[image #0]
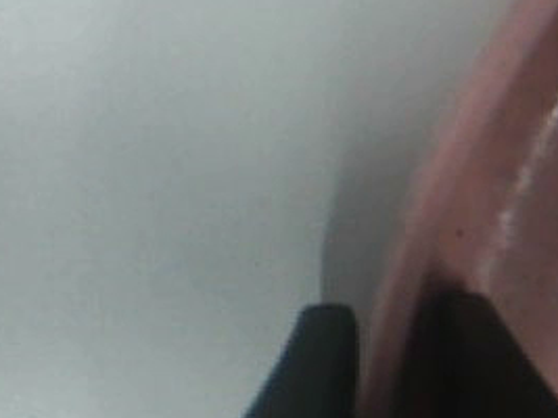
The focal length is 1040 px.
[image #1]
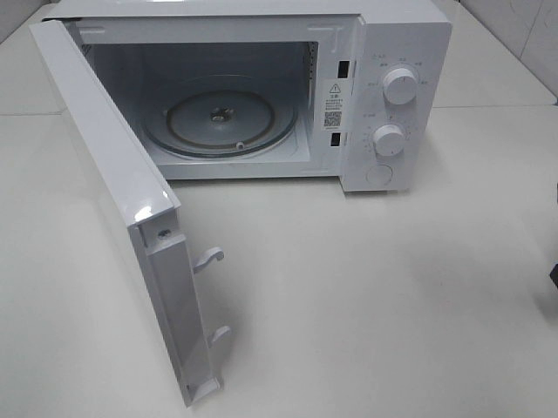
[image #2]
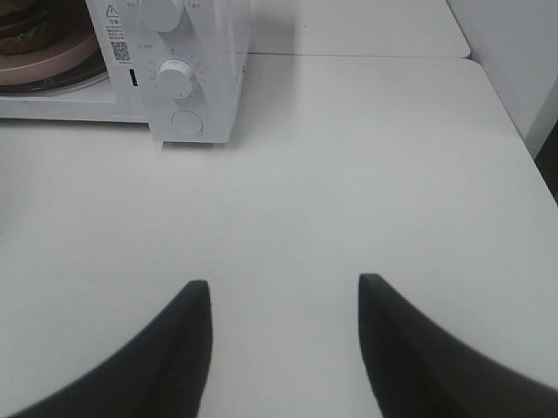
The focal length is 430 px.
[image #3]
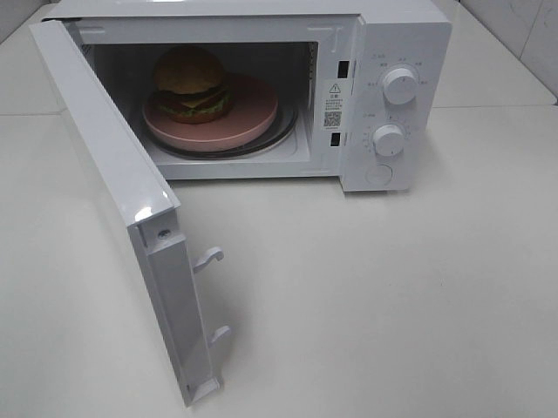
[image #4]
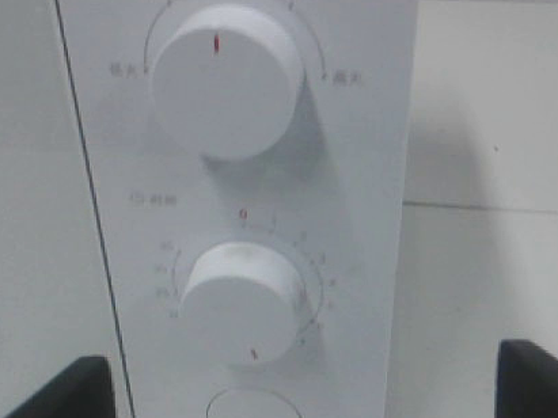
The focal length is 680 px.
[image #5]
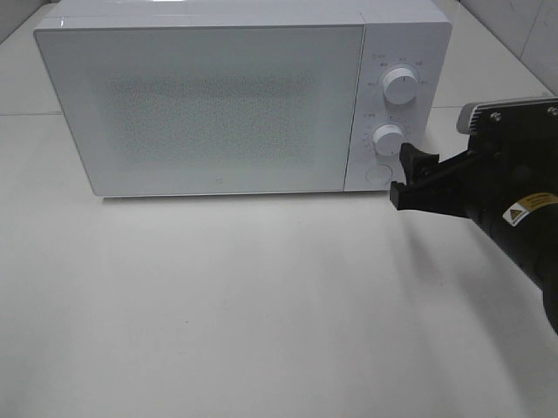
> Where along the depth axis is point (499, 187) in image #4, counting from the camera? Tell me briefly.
The depth is 0.485 m.
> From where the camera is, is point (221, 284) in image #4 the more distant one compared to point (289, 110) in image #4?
yes
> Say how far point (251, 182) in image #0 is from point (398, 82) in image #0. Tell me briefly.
About 0.020 m.
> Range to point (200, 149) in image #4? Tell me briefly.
0.174 m, roughly.
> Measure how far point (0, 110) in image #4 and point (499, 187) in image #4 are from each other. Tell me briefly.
The distance is about 0.375 m.
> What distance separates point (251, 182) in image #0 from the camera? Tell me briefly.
0.119 m from the camera.
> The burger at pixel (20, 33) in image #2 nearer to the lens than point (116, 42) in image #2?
no
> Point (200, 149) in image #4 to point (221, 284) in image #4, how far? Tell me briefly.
0.042 m or so.
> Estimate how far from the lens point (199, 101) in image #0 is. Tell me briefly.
That's 0.115 m.
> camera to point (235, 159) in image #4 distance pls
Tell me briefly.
The camera is 0.174 m from point (235, 159) in image #4.
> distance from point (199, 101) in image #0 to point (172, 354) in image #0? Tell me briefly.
Somewhere around 0.032 m.
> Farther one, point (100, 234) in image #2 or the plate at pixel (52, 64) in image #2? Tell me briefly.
The plate at pixel (52, 64) in image #2 is farther.
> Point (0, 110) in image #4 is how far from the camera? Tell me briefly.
0.194 m or so.
